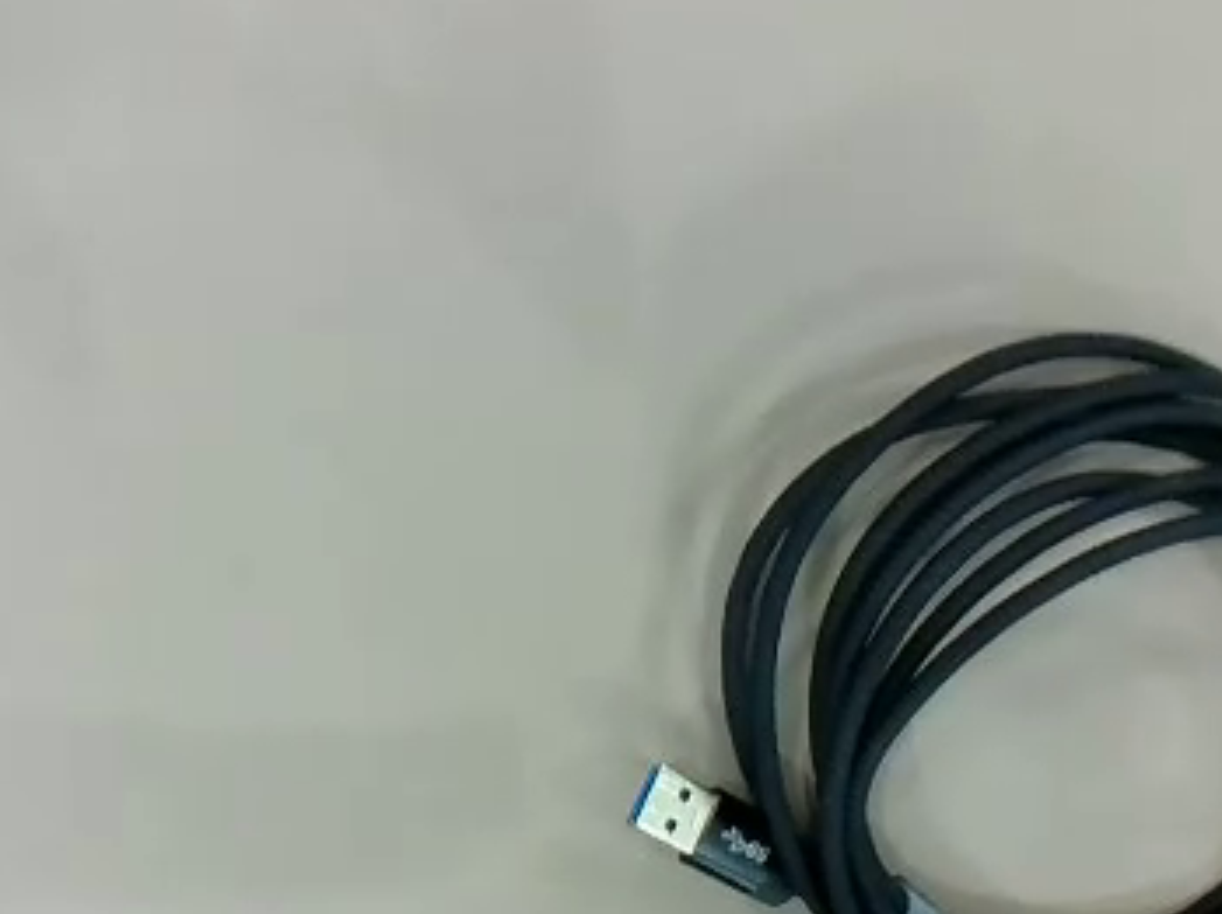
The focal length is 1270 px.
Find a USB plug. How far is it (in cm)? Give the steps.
Location: (691, 817)
Opposite edges: (642, 792), (767, 862)
Apparent span = sqrt((767 - 642)**2 + (862 - 792)**2) = 143 px
Actual span ~ 2.6 cm
Depth = focal length * actual span / apparent span = 1270 * 2.6 / 143 = 23.1 cm
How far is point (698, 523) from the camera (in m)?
0.215
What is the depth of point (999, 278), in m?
0.203
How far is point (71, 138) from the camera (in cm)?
19.5
